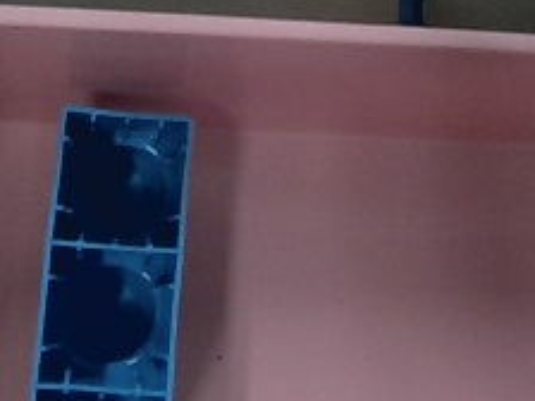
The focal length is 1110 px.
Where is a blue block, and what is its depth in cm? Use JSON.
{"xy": [103, 364], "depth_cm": 26.5}
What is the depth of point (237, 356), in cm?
31.2
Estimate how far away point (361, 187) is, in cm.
32.6
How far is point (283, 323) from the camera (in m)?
0.316
